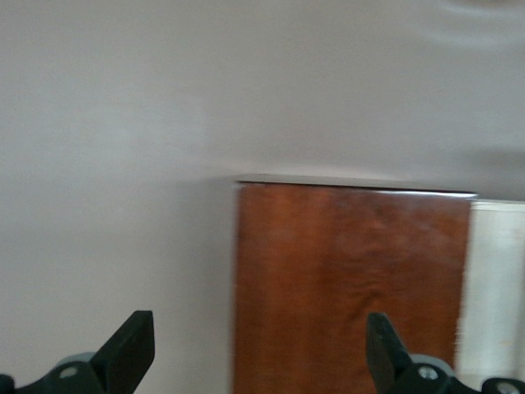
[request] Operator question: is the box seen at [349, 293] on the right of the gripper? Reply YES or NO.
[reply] YES
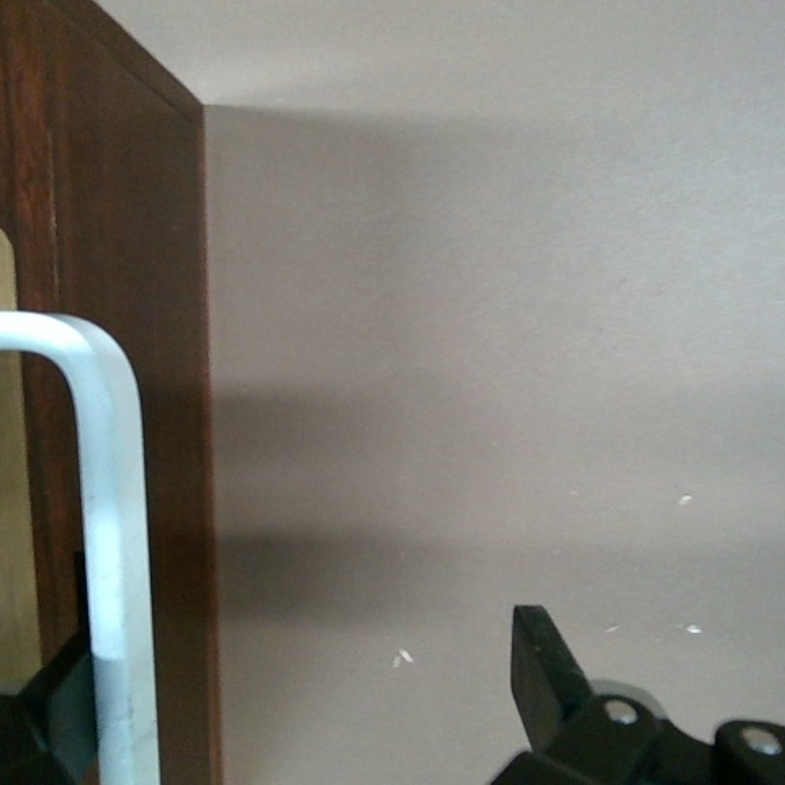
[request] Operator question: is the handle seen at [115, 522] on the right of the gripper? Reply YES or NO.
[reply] NO
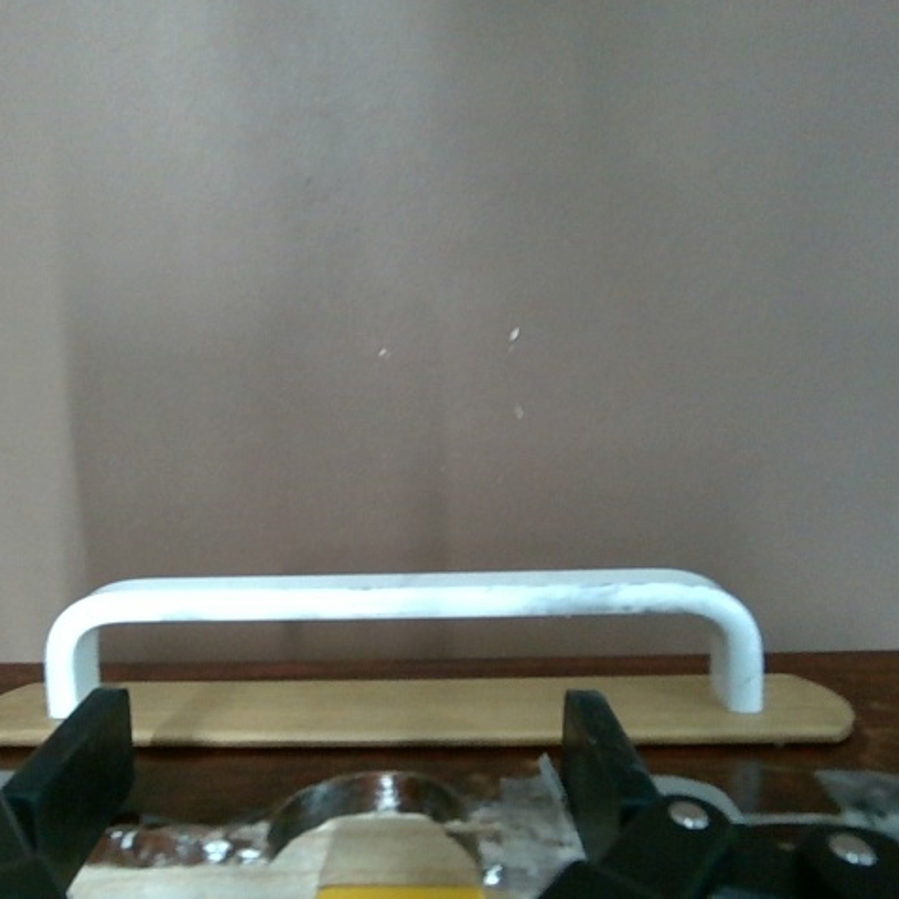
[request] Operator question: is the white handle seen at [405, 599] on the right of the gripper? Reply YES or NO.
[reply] YES
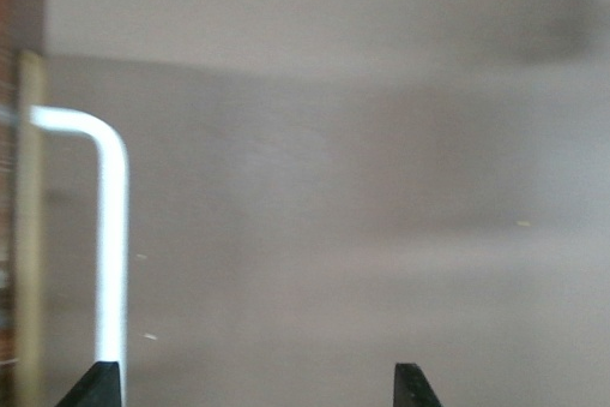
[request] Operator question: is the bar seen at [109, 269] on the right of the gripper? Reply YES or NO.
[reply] NO
